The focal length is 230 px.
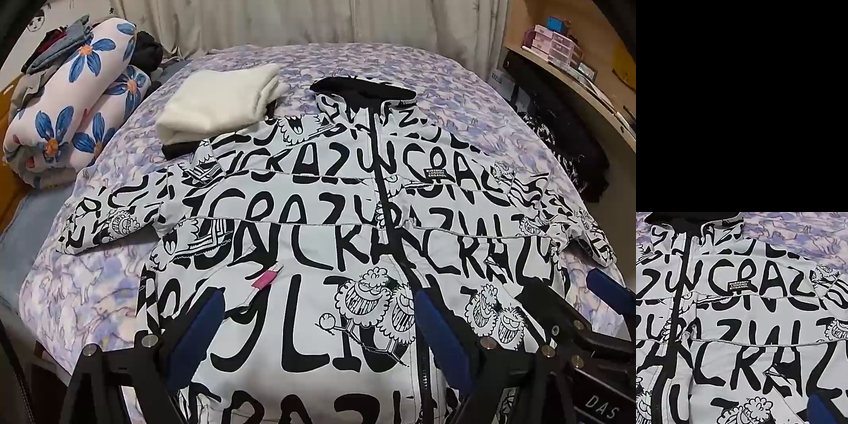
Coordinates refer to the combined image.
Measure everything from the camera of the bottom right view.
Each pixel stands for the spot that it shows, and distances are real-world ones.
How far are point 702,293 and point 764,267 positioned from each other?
0.465ft

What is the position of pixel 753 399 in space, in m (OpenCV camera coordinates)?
(0.015, 0.095, 0.258)

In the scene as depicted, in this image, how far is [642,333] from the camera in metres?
0.35

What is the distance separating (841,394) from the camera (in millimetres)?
256

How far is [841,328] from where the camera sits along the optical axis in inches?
12.70

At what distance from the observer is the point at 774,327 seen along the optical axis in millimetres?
353

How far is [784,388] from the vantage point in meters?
0.28

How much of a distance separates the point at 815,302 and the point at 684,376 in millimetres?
249

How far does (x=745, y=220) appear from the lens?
629 mm

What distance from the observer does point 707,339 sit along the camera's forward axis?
0.34 metres

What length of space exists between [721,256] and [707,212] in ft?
0.62

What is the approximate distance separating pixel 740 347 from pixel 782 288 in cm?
15.5

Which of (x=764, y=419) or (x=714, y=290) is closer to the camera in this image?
(x=764, y=419)

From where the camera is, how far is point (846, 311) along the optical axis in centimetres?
35.9

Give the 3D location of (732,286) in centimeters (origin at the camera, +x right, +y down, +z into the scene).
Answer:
(-1.8, -5.9, 42.8)

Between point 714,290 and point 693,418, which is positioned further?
point 714,290

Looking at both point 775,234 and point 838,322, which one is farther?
point 775,234

